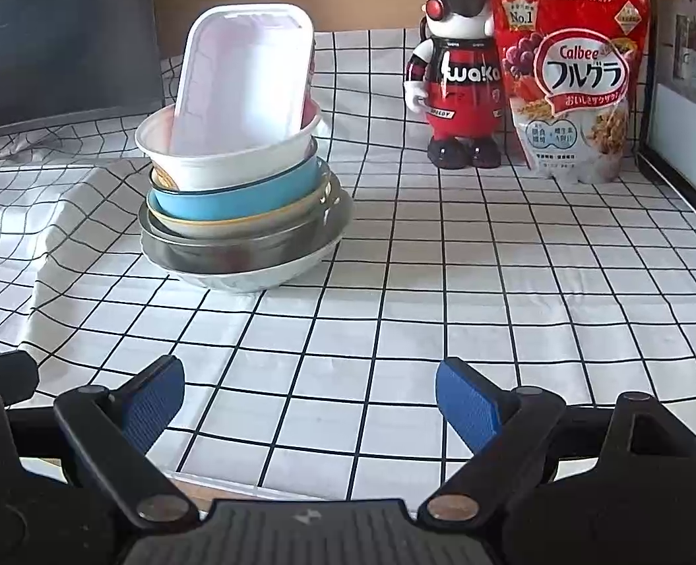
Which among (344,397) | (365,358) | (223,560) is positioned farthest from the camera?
(365,358)

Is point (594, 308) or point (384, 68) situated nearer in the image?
point (594, 308)

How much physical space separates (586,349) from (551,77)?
328 mm

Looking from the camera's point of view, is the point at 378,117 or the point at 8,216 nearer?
the point at 8,216

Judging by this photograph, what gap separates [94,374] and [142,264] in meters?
0.150

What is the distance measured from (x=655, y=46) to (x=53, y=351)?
0.724 metres

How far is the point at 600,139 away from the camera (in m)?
0.504

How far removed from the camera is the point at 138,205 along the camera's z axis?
1.760 ft

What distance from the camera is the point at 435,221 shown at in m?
0.478

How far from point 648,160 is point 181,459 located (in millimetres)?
611

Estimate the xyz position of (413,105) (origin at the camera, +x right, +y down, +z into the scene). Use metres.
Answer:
(0.079, -0.203, 0.537)

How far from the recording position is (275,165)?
33.5cm

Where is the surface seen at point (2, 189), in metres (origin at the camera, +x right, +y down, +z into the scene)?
(-0.461, -0.118, 0.530)

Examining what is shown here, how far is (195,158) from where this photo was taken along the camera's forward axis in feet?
1.025

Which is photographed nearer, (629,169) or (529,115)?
(529,115)

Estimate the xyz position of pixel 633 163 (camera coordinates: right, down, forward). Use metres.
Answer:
(0.403, -0.156, 0.587)

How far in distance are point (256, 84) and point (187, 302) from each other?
0.643 feet

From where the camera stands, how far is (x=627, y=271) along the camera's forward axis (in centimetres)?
38.5

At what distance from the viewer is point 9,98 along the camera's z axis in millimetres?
589

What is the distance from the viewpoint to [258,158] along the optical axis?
32.4 centimetres

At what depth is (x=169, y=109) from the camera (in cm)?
38.6

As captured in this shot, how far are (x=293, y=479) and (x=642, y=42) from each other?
2.004 ft

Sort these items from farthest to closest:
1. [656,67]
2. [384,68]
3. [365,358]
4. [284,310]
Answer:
[384,68] > [656,67] > [284,310] > [365,358]
